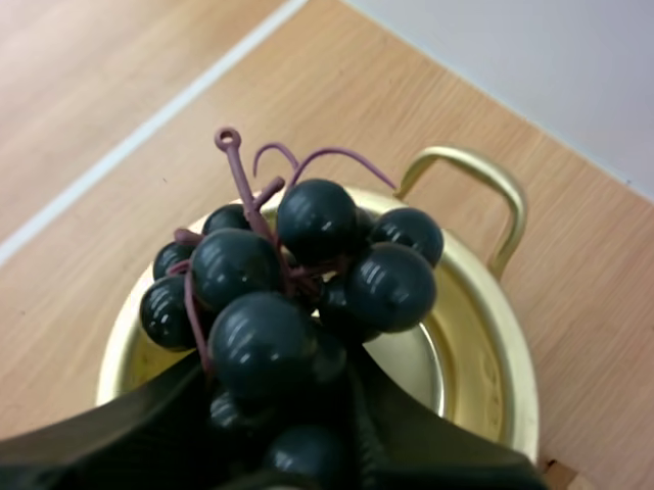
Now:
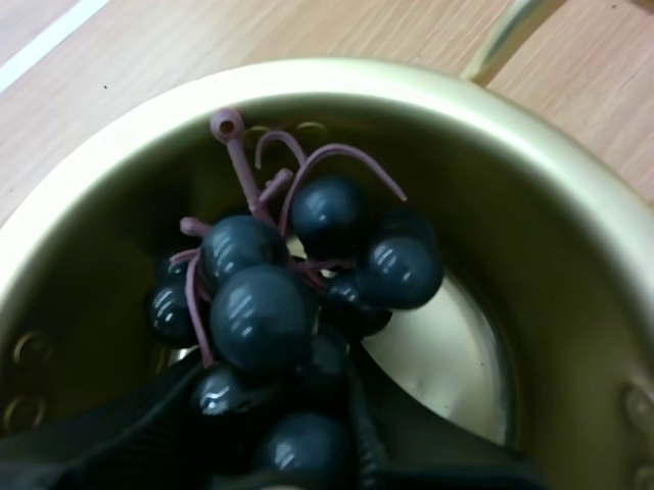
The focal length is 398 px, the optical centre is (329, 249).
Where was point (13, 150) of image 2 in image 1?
[100, 236]
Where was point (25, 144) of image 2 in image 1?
[108, 231]
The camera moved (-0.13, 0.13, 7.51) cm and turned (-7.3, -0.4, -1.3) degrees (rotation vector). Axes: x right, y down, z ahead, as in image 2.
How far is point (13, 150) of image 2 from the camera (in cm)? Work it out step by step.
Same point in image 1: (100, 236)
Lens distortion: small
Corrected for the turn = (100, 236) rotated by (7.3, 0.4, 1.3) degrees = (102, 180)
Disparity in x = 102 − 13 = 89 px
Pixels from centre = 102 − 329 = -227 px
Depth = (focal length × move right − pixels from centre × move ahead) / disparity = (398 × (-0.13) − (-227) × 7.51) / 89 = (-51.74 − (-1704.77)) / 89 = 1653.03 / 89 = 18.6 cm
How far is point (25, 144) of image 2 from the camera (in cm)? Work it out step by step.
Same point in image 1: (108, 231)
Lens distortion: small
Corrected for the turn = (108, 231) rotated by (7.3, 0.4, 1.3) degrees = (109, 175)
Disparity in x = 109 − 25 = 84 px
Pixels from centre = 109 − 329 = -220 px
Depth = (focal length × move right − pixels from centre × move ahead) / disparity = (398 × (-0.13) − (-220) × 7.51) / 84 = (-51.74 − (-1652.2)) / 84 = 1600.46 / 84 = 19.1 cm
